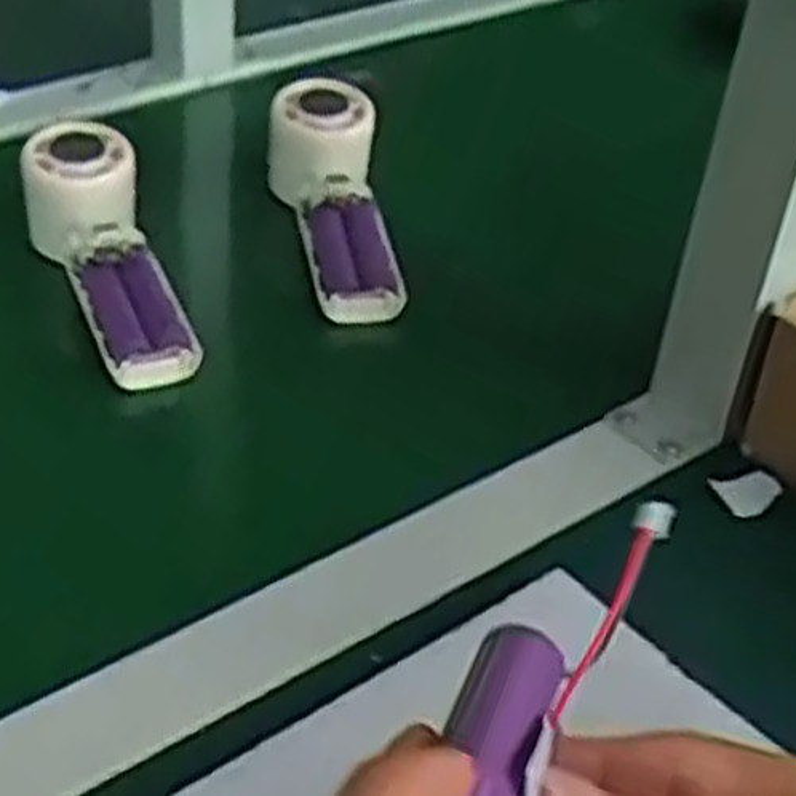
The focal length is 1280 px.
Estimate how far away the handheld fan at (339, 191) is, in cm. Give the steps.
Edge pixels: (309, 77), (352, 325)
Actual size ≈ 13.5 cm
Size in pixels = √((352 - 309)² + (325 - 77)²) = 252 px
Distance from the camera = focal length × actual size / size in pixels = 1280 × 13.5 / 252 = 68.6 cm
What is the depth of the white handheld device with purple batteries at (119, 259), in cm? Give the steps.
Edge pixels: (57, 123), (148, 389)
Actual size ≈ 13.7 cm
Size in pixels = √((148 - 57)² + (389 - 123)²) = 281 px
Distance from the camera = focal length × actual size / size in pixels = 1280 × 13.7 / 281 = 62.4 cm
